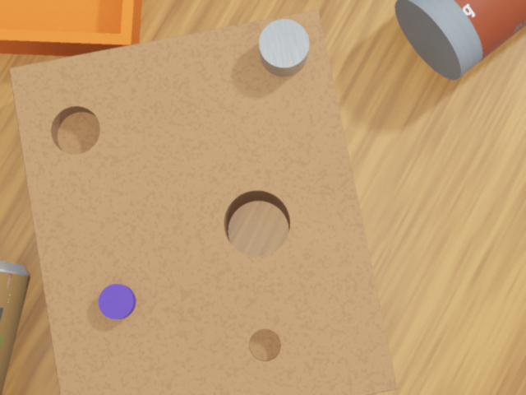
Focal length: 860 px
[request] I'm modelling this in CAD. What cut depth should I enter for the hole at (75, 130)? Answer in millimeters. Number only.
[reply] 13
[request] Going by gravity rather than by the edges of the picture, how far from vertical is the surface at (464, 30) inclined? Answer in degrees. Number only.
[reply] 65
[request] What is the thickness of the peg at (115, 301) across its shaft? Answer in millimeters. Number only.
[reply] 18
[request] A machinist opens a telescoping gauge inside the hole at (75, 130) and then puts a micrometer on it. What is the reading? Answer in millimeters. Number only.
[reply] 26
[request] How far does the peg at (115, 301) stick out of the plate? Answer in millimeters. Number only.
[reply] 8
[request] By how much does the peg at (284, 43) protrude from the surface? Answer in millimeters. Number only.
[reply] 17
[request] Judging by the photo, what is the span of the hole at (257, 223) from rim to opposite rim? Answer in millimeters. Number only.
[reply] 34
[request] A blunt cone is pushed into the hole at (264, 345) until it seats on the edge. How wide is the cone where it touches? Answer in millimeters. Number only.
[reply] 16
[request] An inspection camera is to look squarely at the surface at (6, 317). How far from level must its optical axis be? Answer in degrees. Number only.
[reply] 21
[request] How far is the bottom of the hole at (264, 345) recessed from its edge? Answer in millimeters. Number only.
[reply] 8
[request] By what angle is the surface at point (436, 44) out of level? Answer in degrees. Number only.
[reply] 90
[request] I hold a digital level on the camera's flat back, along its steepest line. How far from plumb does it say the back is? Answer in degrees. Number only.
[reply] 82
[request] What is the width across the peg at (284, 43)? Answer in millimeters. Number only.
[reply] 25
